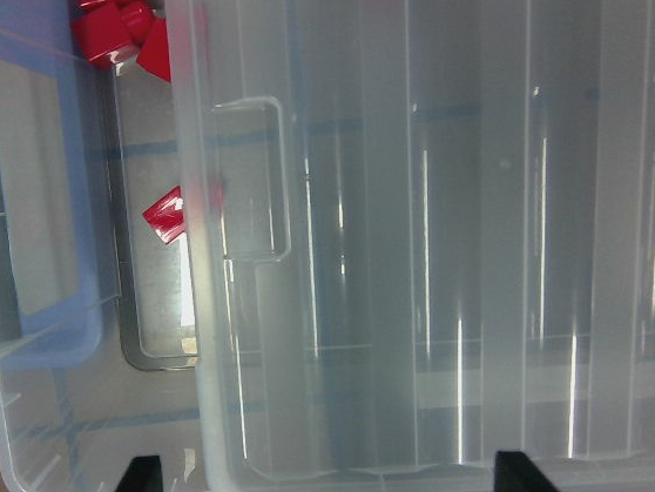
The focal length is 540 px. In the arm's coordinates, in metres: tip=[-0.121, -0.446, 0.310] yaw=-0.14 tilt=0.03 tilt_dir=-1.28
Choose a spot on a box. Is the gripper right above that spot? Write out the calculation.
Box: at (21, 479)
Spot straight below the gripper: (295, 287)
Offset right in the picture ≈ -0.160 m
Offset up in the picture ≈ -0.075 m
Picture right, in the arm's axes = (cos(yaw), sin(yaw)) = (cos(-0.14), sin(-0.14)) = (0.990, -0.140)
Picture up, in the arm's axes = (-sin(yaw), cos(yaw)) = (0.140, 0.990)
Move = offset right × picture right + offset up × picture up = -0.160 × (0.990, -0.140) + (-0.075) × (0.140, 0.990) = (-0.169, -0.052) m
Goal = tip + move = (-0.121, -0.446) + (-0.169, -0.052) = (-0.290, -0.498) m
Distance to move = √((-0.169)² + (-0.052)²) = 0.177 m
Lined up (within 0.02 m)? 0.177 ≥ 0.02, so no
